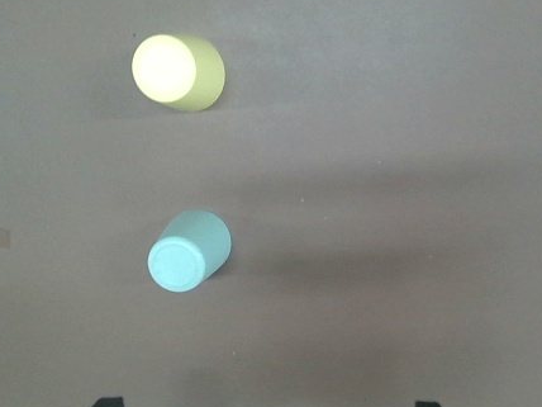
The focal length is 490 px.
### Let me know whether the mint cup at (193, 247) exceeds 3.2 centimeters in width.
yep

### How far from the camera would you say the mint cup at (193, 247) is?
465 millimeters

